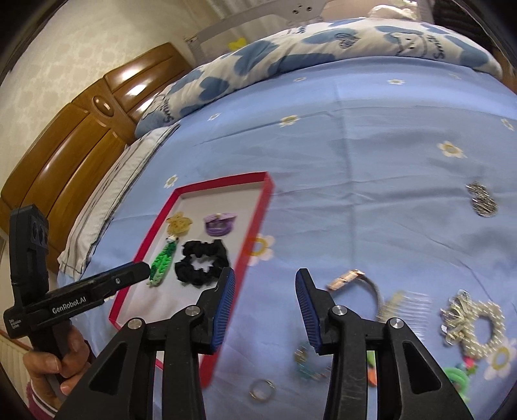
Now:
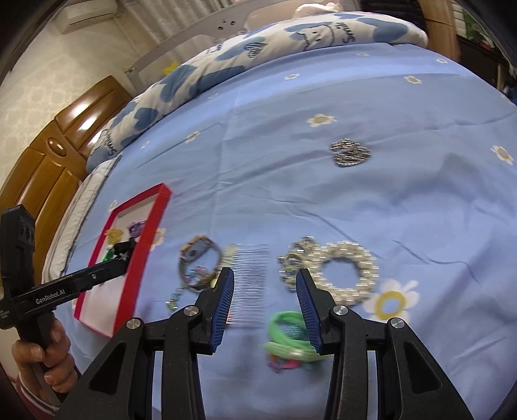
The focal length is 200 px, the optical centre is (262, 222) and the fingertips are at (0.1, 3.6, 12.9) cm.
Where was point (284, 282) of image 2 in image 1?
[443, 336]
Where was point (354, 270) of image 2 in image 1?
[490, 328]
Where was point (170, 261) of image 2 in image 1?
[287, 289]
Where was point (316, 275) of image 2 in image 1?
[470, 333]
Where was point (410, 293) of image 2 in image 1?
out of view
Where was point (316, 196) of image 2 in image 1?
[467, 245]
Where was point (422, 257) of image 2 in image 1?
out of view
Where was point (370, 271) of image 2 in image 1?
[500, 330]
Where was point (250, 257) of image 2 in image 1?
[415, 306]
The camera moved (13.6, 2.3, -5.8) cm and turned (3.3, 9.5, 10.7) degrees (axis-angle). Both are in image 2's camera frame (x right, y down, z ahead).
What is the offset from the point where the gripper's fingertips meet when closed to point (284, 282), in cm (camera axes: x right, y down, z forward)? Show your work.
In image 1: (443, 336)
Lens distortion: too large to triangulate
Estimated depth: about 17.4 cm
Right of the camera: about 2.0 cm
Down from the camera: about 5.4 cm
Offset = (right, down, depth) - fingertips = (2.0, 5.4, 17.4) - (0.1, 3.6, 12.9) = (1.9, 1.8, 4.5) cm
Would the fingertips close on that exact spot? no
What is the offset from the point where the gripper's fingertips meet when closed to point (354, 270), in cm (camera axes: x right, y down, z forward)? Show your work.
In image 1: (490, 328)
Lens distortion: too large to triangulate
Estimated depth: about 15.2 cm
Right of the camera: about 7.8 cm
Down from the camera: about 4.1 cm
Offset = (right, down, depth) - fingertips = (7.8, 4.1, 15.2) - (0.1, 3.6, 12.9) = (7.7, 0.5, 2.3) cm
Would the fingertips close on that exact spot? no
